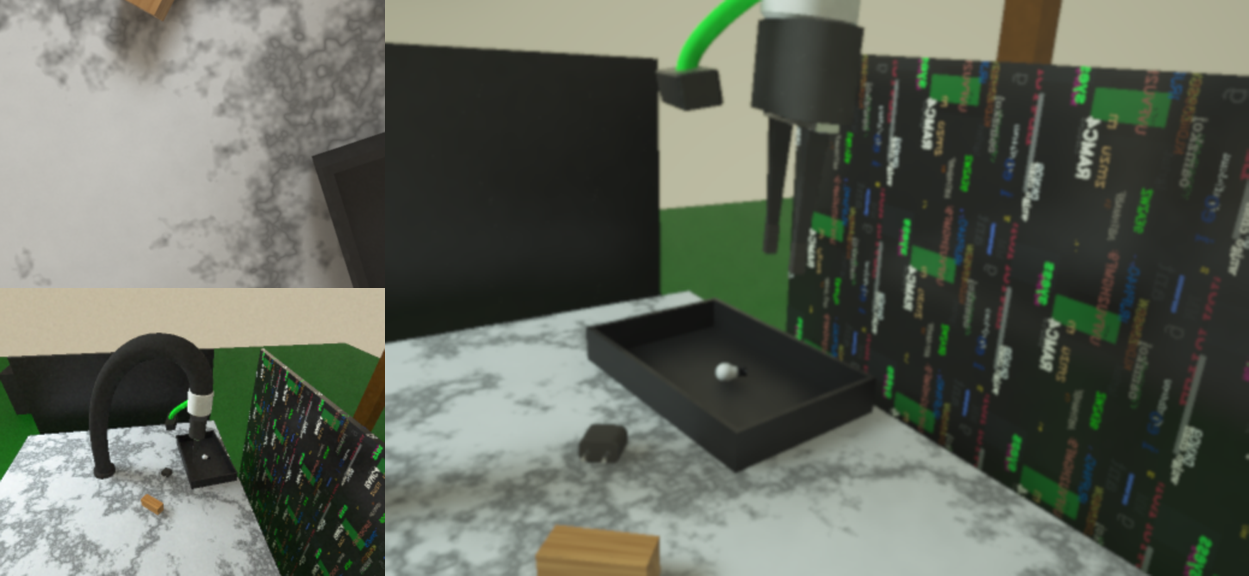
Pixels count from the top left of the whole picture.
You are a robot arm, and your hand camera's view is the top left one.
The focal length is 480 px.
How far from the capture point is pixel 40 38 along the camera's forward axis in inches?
13.50

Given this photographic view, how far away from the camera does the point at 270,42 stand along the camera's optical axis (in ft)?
1.07

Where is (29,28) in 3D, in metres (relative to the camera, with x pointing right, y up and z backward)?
(-0.109, 0.078, -0.343)

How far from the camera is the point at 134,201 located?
1.156 ft

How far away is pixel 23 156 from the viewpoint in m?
0.36

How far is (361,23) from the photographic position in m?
0.32

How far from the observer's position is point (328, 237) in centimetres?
34.1

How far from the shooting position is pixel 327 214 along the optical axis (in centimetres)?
33.9

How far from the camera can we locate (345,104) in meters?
0.33

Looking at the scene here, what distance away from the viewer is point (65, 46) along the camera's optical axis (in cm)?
34.2
